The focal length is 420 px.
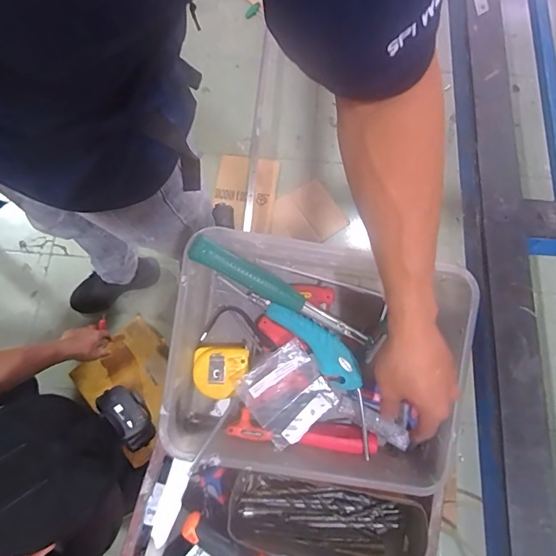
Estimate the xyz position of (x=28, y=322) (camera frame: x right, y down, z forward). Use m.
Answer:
(-0.756, 0.136, 1.274)

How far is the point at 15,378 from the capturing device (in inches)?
35.30

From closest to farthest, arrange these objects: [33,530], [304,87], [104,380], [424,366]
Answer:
[424,366] → [33,530] → [104,380] → [304,87]

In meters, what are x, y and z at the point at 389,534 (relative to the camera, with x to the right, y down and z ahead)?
(0.141, 0.324, 0.529)

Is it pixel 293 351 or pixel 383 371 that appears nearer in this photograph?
pixel 383 371

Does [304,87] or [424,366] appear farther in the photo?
[304,87]

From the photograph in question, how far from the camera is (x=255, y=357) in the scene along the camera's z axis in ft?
1.78

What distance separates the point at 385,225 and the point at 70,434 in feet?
1.44

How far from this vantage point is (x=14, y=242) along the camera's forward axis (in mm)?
1339

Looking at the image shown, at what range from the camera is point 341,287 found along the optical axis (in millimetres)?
563

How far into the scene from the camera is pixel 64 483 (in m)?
0.47

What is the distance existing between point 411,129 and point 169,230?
1.281 feet

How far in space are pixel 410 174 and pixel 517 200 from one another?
23.6 cm

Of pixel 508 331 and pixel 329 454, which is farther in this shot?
pixel 329 454

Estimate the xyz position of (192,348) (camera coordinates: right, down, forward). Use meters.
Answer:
(-0.108, 0.089, 0.532)

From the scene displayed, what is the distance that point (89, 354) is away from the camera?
1.05 m

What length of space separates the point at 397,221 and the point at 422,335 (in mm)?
121

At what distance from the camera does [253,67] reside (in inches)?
59.65

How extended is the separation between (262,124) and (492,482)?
4.198 ft

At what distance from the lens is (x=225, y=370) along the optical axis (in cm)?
52.1

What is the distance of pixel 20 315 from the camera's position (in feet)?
4.22

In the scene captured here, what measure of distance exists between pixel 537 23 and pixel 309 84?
751 mm

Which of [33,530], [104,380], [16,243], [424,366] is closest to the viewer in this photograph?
[424,366]
